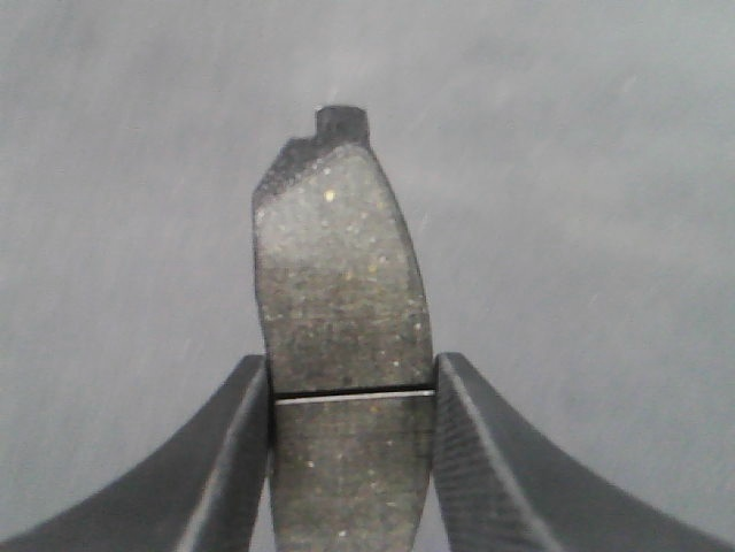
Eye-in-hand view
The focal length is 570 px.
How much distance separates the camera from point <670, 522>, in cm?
approximately 7 centimeters
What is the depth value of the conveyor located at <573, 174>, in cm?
approximately 47 centimeters
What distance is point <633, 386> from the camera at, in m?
approximately 0.36 meters
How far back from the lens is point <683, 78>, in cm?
approximately 51 centimeters
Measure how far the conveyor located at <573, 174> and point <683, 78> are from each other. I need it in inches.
approximately 6 inches
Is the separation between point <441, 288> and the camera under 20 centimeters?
no
